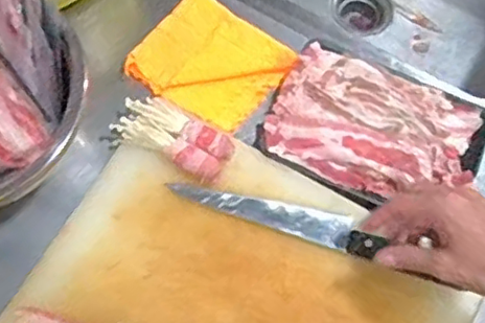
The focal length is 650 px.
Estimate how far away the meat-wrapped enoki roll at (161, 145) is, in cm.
67.4
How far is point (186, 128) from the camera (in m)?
0.680
